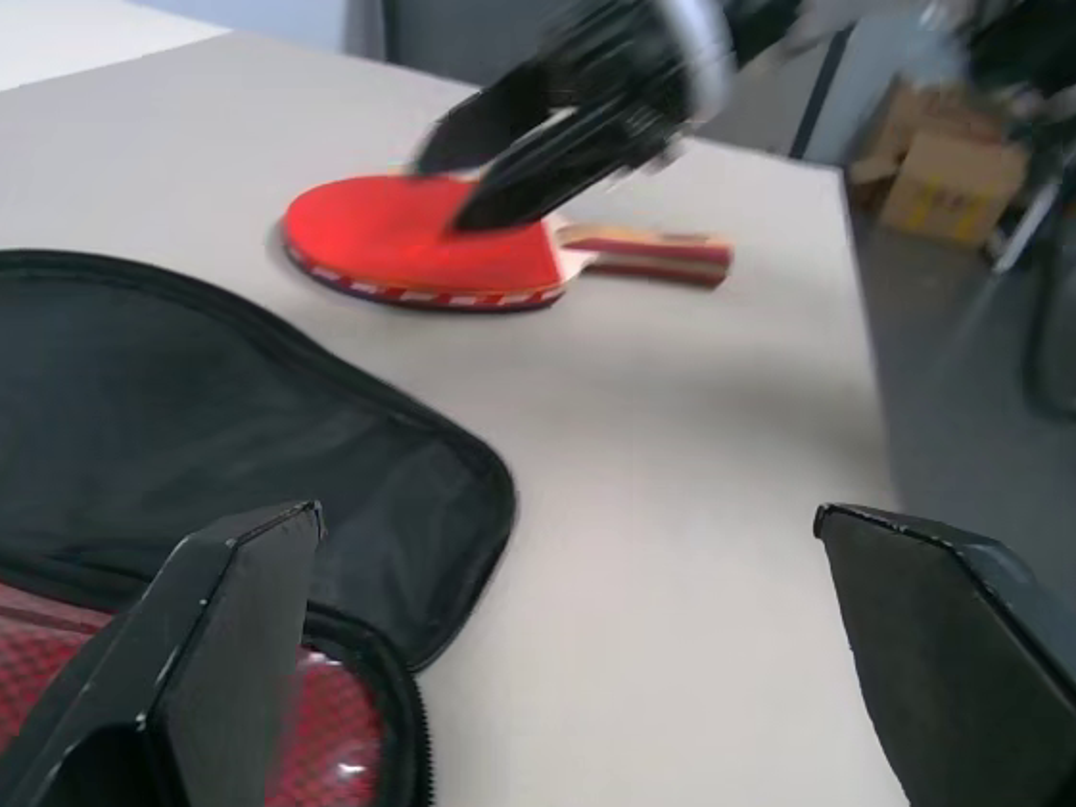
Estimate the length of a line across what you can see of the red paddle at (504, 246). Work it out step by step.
Actual size: about 24.8 cm
Edges: (283, 236), (732, 258)
Apparent size = sqrt((732 - 283)^2 + (258 - 236)^2) = 450 px
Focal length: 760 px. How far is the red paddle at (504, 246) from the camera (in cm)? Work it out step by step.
Depth = focal length * actual size / apparent size = 760 * 24.8 / 450 = 41.9 cm
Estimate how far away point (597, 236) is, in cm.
42.8
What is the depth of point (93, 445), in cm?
26.5
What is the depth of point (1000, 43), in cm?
26.3
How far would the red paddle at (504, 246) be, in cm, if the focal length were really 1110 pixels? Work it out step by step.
Depth = focal length * actual size / apparent size = 1110 * 24.8 / 450 = 61.2 cm
